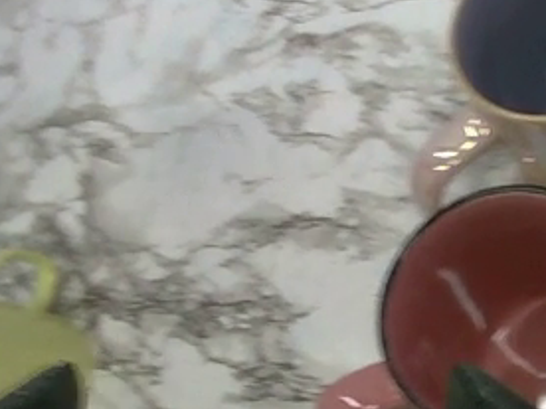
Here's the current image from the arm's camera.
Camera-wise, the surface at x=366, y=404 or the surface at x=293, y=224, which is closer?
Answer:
surface at x=366, y=404
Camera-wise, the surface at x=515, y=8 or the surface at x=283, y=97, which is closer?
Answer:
surface at x=515, y=8
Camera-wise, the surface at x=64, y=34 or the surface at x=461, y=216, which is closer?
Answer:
surface at x=461, y=216
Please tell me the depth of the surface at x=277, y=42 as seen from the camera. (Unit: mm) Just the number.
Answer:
513
